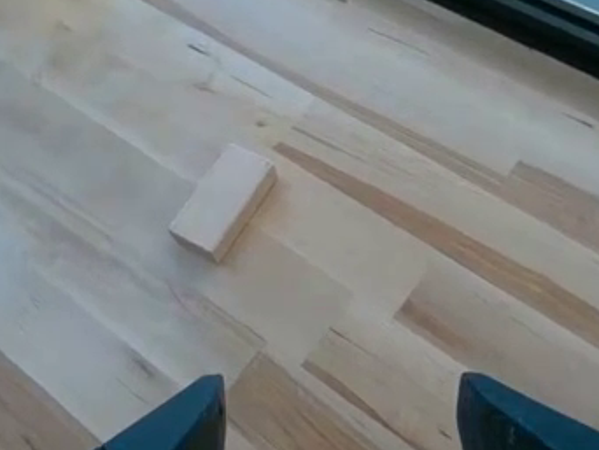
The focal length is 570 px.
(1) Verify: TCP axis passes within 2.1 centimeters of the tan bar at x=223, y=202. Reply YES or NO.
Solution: NO
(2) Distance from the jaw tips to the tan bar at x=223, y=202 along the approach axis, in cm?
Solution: 20.4 centimeters
